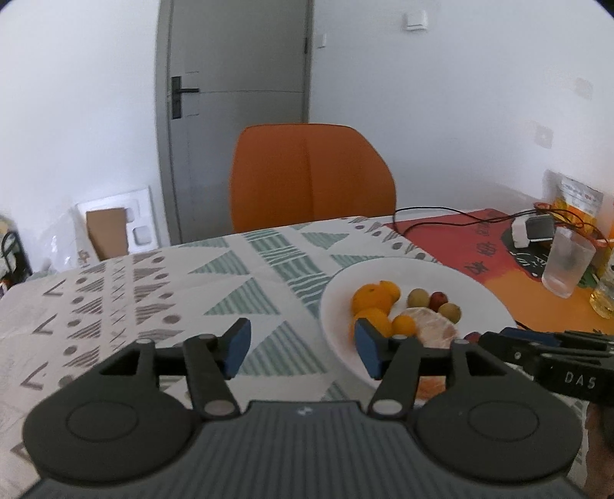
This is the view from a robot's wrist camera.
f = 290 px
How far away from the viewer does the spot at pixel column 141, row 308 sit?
Close to 282 millimetres.

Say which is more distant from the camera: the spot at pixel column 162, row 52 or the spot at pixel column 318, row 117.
The more distant is the spot at pixel column 318, row 117.

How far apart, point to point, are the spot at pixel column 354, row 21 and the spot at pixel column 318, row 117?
I'd say 613 millimetres.

